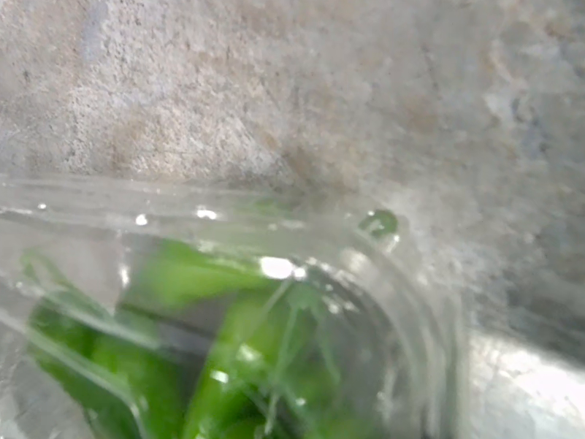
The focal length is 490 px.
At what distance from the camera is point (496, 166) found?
0.11 m

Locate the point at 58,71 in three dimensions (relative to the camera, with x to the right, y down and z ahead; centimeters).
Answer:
(-8.3, -4.9, 15.9)

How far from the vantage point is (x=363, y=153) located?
4.90 inches

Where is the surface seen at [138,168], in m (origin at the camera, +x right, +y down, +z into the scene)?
(-0.052, -0.016, 0.156)

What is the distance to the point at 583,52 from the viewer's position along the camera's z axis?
0.10 m

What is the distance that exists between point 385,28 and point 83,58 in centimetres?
9.9

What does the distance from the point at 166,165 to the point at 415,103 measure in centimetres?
7.7

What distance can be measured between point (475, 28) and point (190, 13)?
7.2cm

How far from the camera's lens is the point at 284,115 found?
130 millimetres

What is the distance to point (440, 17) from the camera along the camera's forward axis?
0.11 metres

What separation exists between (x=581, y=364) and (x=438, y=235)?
3.7 cm

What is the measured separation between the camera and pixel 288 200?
0.450ft

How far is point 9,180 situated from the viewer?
18.9cm

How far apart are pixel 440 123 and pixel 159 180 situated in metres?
0.09

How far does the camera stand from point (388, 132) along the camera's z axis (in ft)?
0.40

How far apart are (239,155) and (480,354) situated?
75 millimetres

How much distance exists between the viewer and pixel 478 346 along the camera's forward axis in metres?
0.13

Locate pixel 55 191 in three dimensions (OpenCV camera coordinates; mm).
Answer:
(-91, -10, 174)
